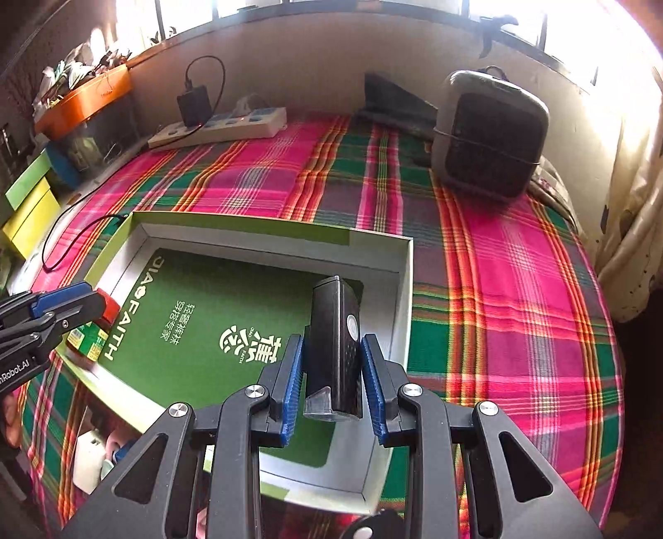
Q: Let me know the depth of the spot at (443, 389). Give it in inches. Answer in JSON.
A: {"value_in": 5.1}
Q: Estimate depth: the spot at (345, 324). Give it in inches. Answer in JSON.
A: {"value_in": 4.3}
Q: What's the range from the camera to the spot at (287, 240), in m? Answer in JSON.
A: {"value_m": 0.167}
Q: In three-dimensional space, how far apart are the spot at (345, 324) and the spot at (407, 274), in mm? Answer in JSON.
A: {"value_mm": 50}
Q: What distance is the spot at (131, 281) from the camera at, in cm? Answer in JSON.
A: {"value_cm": 17.4}
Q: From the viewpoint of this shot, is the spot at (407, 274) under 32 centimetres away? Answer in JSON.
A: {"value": true}
